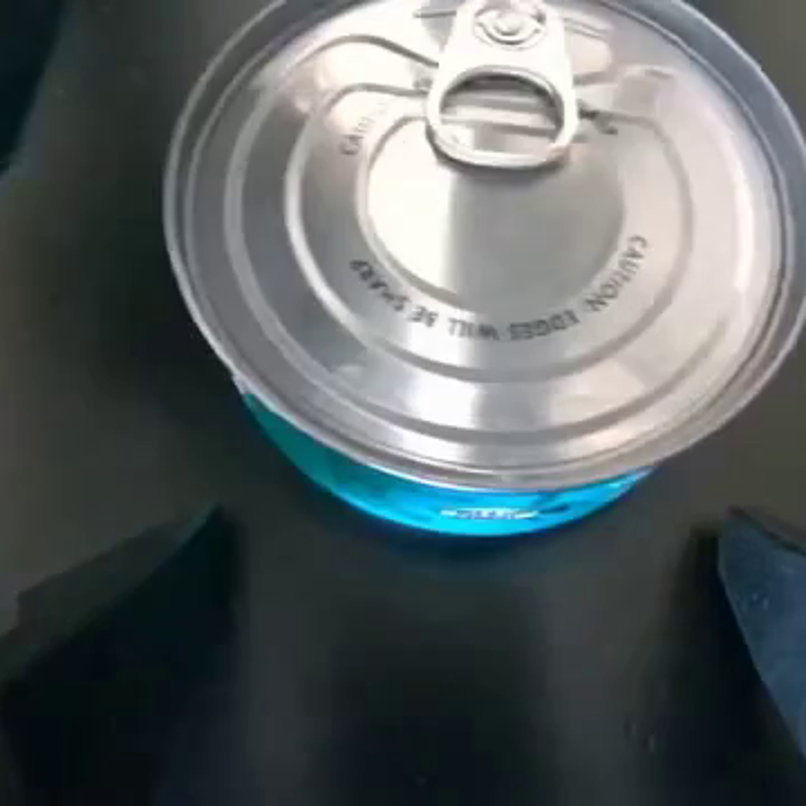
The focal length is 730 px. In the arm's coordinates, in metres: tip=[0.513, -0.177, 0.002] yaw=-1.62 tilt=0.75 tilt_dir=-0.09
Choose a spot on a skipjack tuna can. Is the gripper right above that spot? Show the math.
Skipjack tuna can: pixel (498, 256)
Going straight down, the gripper lands at: (476, 536)
Gap right in the image ≈ -0.001 m
Gap up in the image ≈ 0.024 m
Image right, in the arm's axes = (cos(yaw), sin(yaw)) = (cos(-1.62), sin(-1.62)) = (-0.049, -0.999)
Image up, in the arm's axes = (-sin(yaw), cos(yaw)) = (0.999, -0.049)
Move = gap right × image right + gap up × image up = -0.001 × (-0.049, -0.999) + 0.024 × (0.999, -0.049) = (0.024, 0.000) m
Goal = tip + move = (0.513, -0.177) + (0.024, 0.000) = (0.537, -0.177) m
Length of the move = √(0.024² + 0.000²) = 0.024 m
Lined up (within 0.02 m)? 0.024 ≥ 0.02, so no
